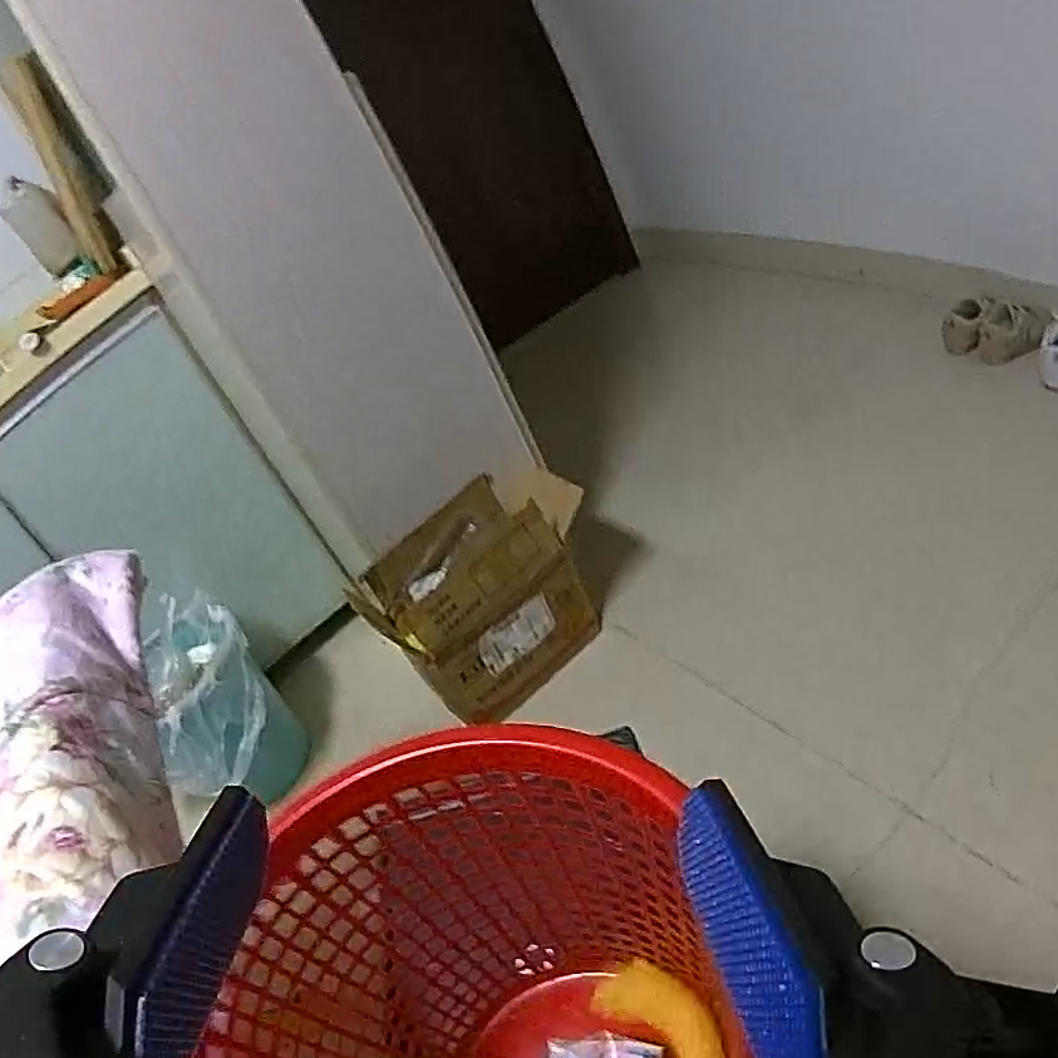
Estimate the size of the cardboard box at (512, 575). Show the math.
Actual size ≈ 29.5 cm
Endpoints: (414, 664), (571, 523)
Apparent size = √((571 − 414)² + (664 − 523)²) = 211 px
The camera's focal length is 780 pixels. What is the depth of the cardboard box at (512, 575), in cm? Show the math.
Depth = focal length × actual size ÷ apparent size = 780 × 29.5 ÷ 211 = 109.1 cm
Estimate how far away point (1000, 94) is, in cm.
97.3
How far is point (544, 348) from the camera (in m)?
1.992
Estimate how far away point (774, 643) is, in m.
1.044
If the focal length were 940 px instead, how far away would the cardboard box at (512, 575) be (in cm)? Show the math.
Depth = focal length × actual size ÷ apparent size = 940 × 29.5 ÷ 211 = 131.4 cm
